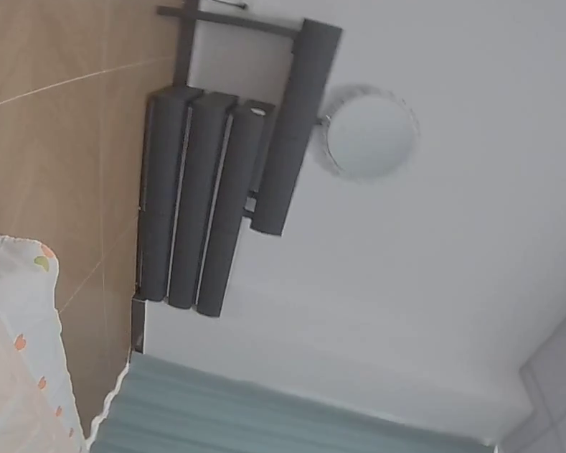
<question>What depth would a depth sensor at the camera report for the spot at pixel (243, 314)? (Unit: feet)</question>
<answer>I'd estimate 7.3 feet.</answer>
<question>From where this photo was taken, how far away is the spot at pixel (204, 449)? (Unit: feet)</question>
<answer>It's roughly 6.0 feet from the lens.</answer>
<question>the depth at the spot at pixel (264, 439)? (Unit: feet)</question>
<answer>The camera is 6.6 feet from the spot at pixel (264, 439).</answer>
<question>how far away is the spot at pixel (359, 96) from the camera in this shot
(Unit: feet)</question>
<answer>6.2 feet from the camera.</answer>
